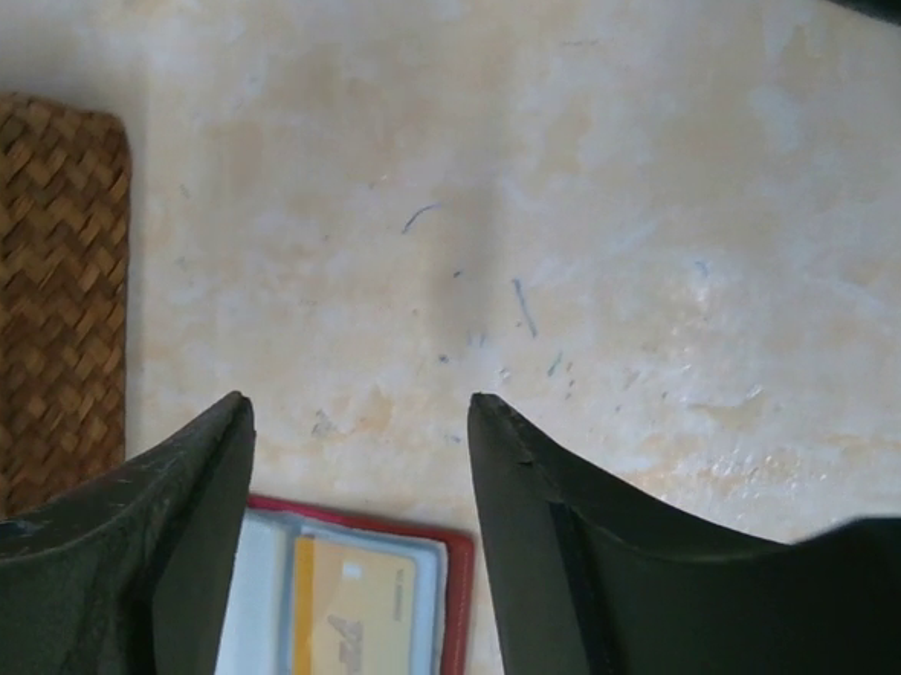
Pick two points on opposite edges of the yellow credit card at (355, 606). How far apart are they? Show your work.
Physical size ~ 5.4 cm
Endpoints: (293, 606), (413, 606)
Apparent size = 413 - 293 = 120 px
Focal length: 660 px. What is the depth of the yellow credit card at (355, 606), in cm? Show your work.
Distance = focal length * physical size / apparent size = 660 * 5.4 / 120 = 29.7 cm
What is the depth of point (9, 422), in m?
0.245
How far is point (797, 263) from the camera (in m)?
0.236
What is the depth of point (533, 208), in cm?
25.5
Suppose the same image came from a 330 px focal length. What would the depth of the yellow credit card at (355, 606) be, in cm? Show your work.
Distance = focal length * physical size / apparent size = 330 * 5.4 / 120 = 14.9 cm
